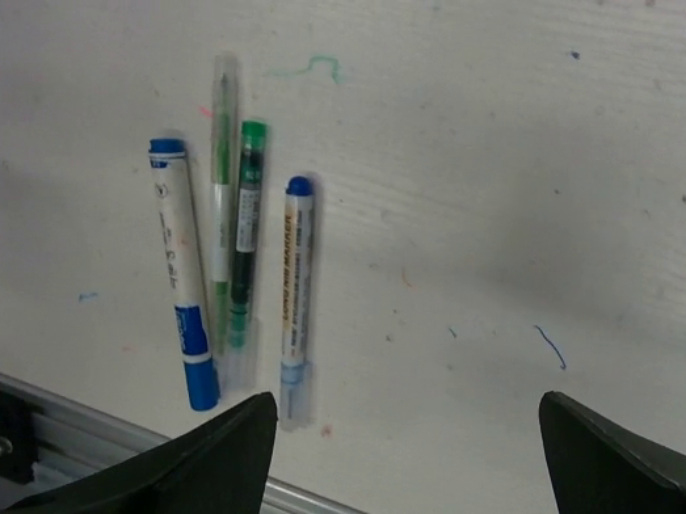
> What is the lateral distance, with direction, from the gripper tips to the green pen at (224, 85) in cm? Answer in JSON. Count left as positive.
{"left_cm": 7.9}
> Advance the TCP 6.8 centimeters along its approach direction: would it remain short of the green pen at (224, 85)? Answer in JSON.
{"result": true}
